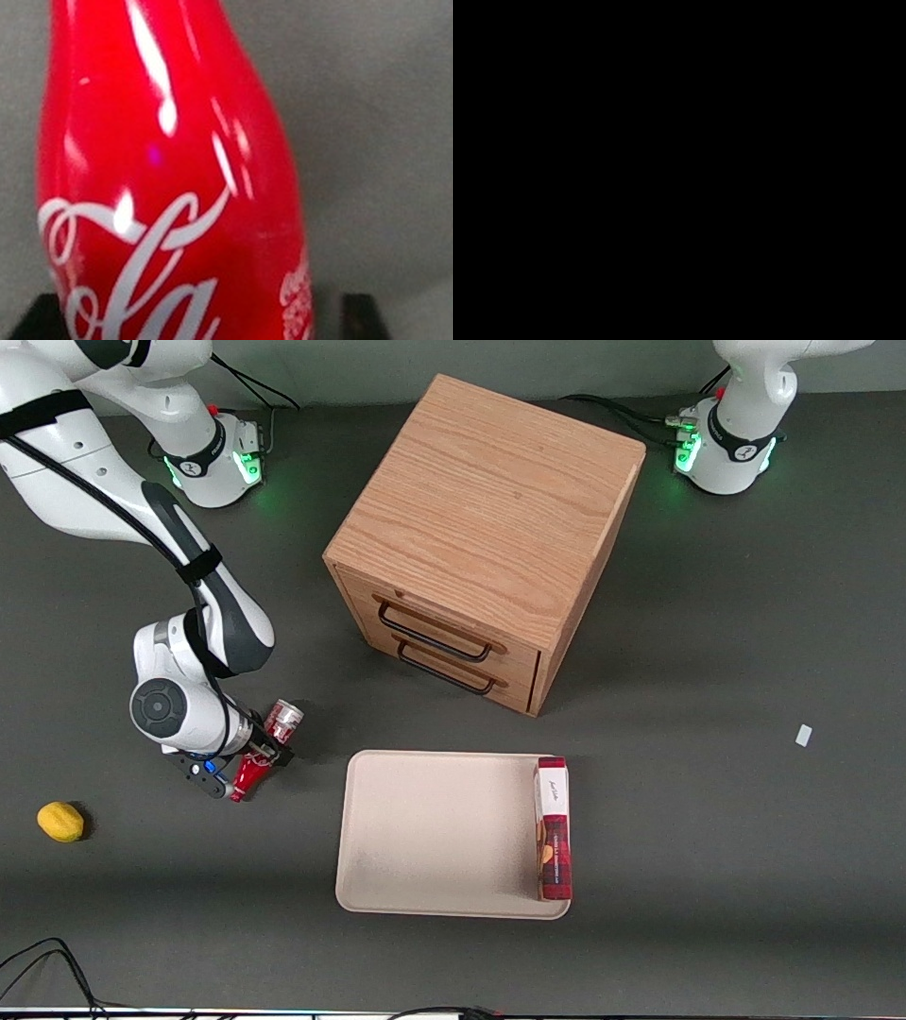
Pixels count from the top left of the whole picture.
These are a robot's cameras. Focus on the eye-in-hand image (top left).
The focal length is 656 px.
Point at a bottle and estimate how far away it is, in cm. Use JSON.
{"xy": [165, 197], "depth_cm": 11.2}
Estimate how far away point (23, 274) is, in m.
0.16
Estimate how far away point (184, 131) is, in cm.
11.2
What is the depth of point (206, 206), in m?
0.11
